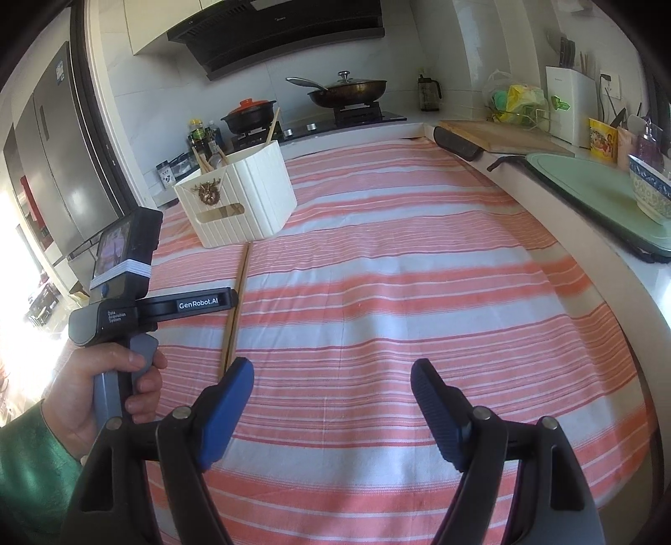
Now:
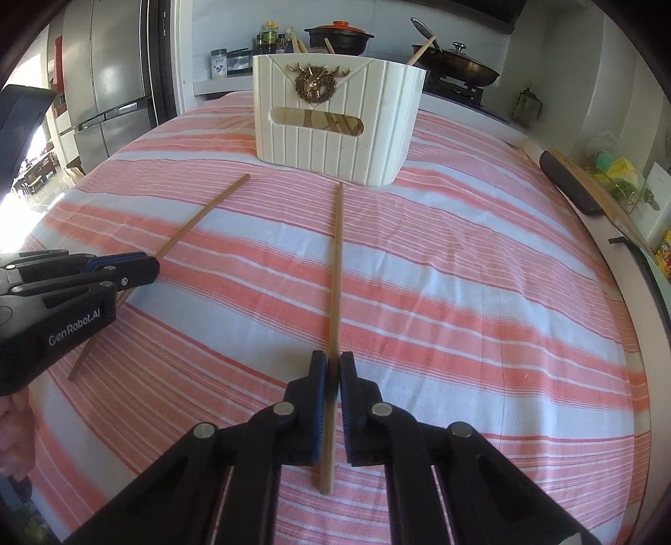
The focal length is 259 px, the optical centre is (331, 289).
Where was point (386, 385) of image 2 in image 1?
[261, 335]
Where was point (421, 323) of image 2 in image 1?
[284, 301]
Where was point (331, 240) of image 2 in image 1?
[237, 280]
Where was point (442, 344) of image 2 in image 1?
[296, 307]
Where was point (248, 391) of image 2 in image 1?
[202, 357]
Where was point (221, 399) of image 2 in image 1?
[191, 364]
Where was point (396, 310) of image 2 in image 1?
[270, 299]
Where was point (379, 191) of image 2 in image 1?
[272, 238]
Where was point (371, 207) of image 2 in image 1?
[264, 251]
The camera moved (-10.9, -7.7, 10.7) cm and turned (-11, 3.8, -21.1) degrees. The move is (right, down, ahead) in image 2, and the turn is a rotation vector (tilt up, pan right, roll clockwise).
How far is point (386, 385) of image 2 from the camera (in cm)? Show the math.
Match in image 1: (261, 335)
Lens distortion: small
With the camera's turn undone = (261, 335) rotated by (11, -3.8, 21.1) degrees = (240, 255)
Shift in x = 240 − 386 = -146 px
Pixels from centre = 240 − 331 = -91 px
Depth = (focal length × move right − pixels from centre × move ahead) ÷ shift = (259 × (-10.9) − (-91) × 10.7) ÷ (-146) = (-2823.1 − (-973.7)) ÷ (-146) = -1849.4 ÷ (-146) = 12.7 cm
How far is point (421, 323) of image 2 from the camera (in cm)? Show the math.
Match in image 1: (284, 301)
Lens distortion: small
With the camera's turn undone = (284, 301) rotated by (11, -3.8, 21.1) degrees = (273, 230)
Shift in x = 273 − 421 = -148 px
Pixels from centre = 273 − 331 = -58 px
Depth = (focal length × move right − pixels from centre × move ahead) ÷ shift = (259 × (-10.9) − (-58) × 10.7) ÷ (-148) = (-2823.1 − (-620.6)) ÷ (-148) = -2202.5 ÷ (-148) = 14.9 cm
